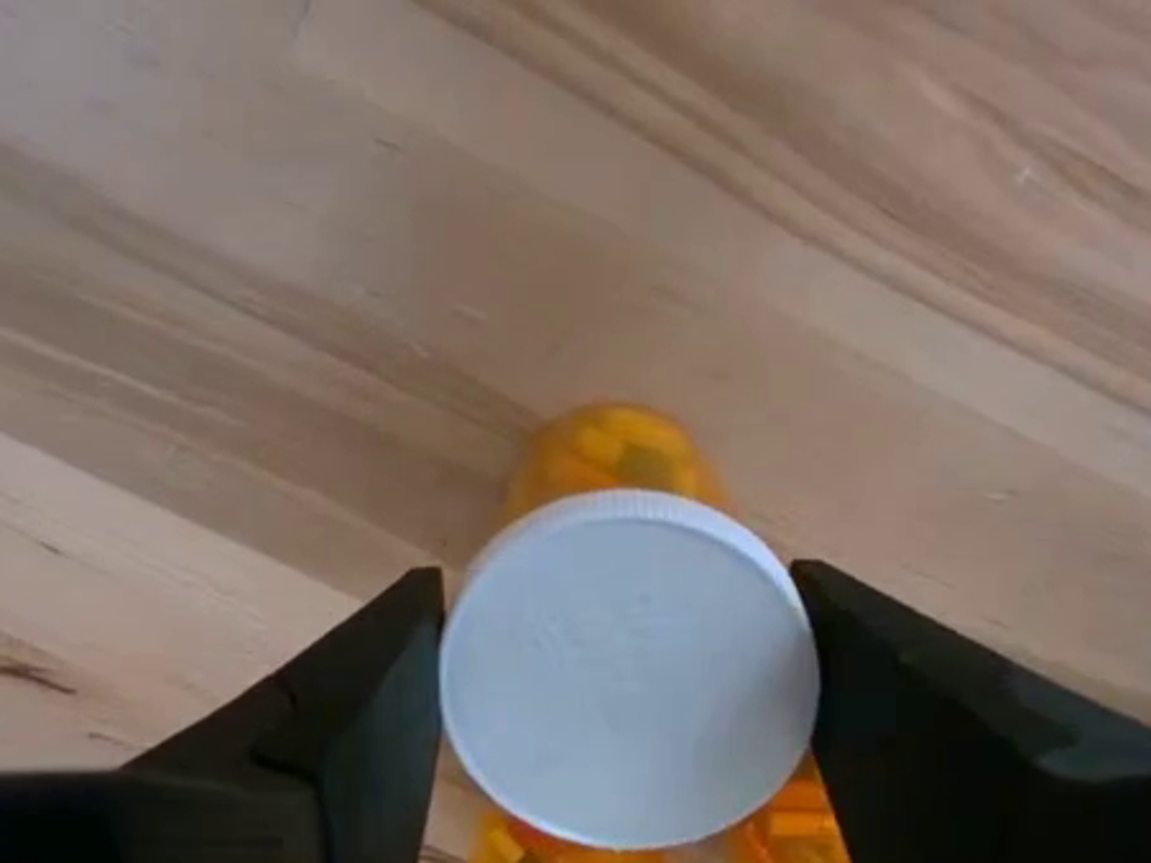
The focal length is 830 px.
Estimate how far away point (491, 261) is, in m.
0.147
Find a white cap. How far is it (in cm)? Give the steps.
Pixel: (626, 665)
Edge pixels: (629, 491), (629, 848)
Size in the image = 848 - 491 = 357 px
Actual size ≈ 4.0 cm
Depth = focal length × actual size / size in the image = 830 × 4.0 / 357 = 9.3 cm
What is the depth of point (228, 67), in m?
0.140
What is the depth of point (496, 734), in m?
0.092
